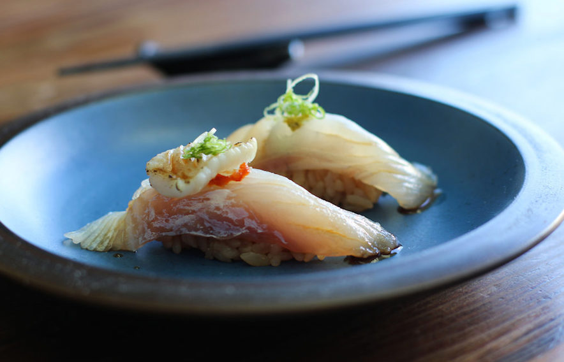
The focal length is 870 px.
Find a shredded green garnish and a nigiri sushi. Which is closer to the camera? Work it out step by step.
Shredded green garnish: at (297, 104), depth ≈ 27.9 cm
Nigiri sushi: at (231, 211), depth ≈ 24.5 cm
Depths: 24.5 < 27.9
Answer: nigiri sushi
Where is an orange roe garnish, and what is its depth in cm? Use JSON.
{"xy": [231, 176], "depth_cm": 24.8}
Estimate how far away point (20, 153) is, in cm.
27.7
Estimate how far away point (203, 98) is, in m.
0.335
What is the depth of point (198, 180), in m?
0.237
